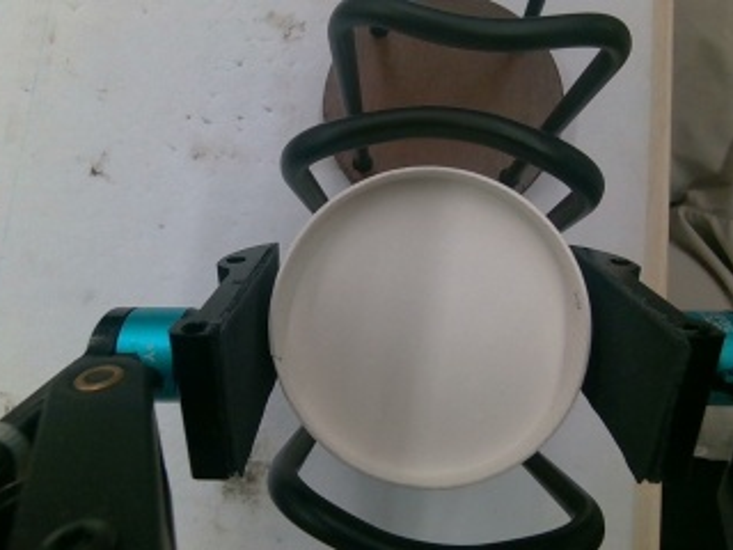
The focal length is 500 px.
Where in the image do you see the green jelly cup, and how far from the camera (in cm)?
I don't see the green jelly cup anywhere in the frame.
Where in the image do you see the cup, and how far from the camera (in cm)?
(431, 328), 8.5 cm
